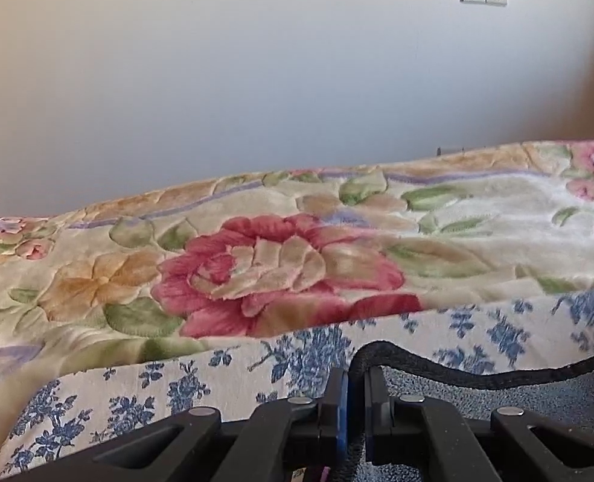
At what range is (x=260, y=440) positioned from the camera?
80mm

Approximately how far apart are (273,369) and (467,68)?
1368 mm

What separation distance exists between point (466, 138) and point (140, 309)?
4.310 ft

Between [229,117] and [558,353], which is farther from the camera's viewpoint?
[229,117]

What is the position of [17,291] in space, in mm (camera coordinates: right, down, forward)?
(-350, 54, 479)

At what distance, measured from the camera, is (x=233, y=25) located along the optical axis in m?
1.274

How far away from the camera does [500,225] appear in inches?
20.13

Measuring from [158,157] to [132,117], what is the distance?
0.161m

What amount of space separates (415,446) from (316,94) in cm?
138.0

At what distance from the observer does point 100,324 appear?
0.408 m

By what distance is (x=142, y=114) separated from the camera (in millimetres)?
1368

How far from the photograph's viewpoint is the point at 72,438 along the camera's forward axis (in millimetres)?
246

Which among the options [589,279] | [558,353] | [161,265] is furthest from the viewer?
[161,265]

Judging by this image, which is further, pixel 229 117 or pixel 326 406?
pixel 229 117

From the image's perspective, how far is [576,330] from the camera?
28.0 centimetres

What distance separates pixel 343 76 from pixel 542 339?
1.225 metres

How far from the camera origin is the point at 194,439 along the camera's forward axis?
3.15 inches

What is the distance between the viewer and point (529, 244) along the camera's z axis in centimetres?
44.7

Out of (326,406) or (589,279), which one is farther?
(589,279)

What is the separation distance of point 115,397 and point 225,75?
48.42 inches

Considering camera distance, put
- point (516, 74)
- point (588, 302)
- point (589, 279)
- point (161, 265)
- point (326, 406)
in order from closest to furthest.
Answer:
point (326, 406) < point (588, 302) < point (589, 279) < point (161, 265) < point (516, 74)

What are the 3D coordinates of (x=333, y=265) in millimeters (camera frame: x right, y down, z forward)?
(37, 25, 462)

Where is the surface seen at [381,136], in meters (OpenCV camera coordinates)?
(0.268, -0.344, 1.427)
